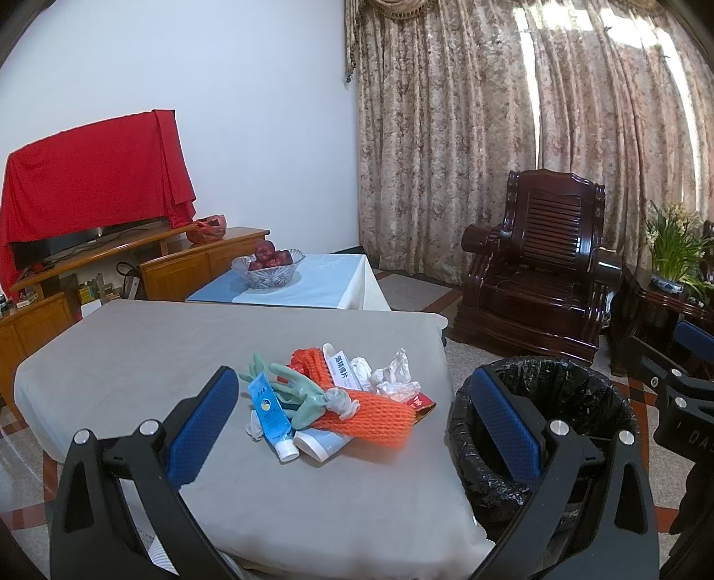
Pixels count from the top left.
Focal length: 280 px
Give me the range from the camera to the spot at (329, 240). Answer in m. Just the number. 2.69
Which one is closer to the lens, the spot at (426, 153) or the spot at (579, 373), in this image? spot at (579, 373)
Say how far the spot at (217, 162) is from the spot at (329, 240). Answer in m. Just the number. 1.32
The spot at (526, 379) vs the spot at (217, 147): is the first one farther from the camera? No.
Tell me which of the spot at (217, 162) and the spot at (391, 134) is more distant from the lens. spot at (391, 134)
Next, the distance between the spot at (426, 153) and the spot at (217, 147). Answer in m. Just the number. 1.65
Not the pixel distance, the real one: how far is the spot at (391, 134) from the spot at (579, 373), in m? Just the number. 2.40
